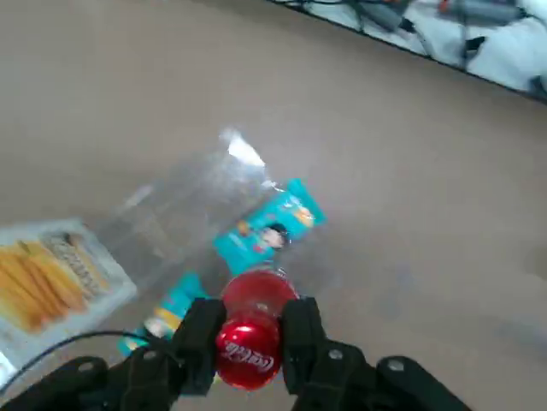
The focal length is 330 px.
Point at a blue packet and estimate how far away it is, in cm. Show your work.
Position in the image: (285, 218)
Opposite edges: (224, 260), (311, 198)
Size in pixels = √((311 - 224)² + (260 - 198)²) = 107 px
Actual size ≈ 12.0 cm
Depth = focal length × actual size / size in pixels = 330 × 12.0 / 107 = 37.0 cm
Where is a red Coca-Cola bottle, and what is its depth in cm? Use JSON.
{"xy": [244, 342], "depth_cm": 11.6}
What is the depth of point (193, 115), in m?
0.48
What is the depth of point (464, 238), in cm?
48.9
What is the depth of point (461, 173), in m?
0.48
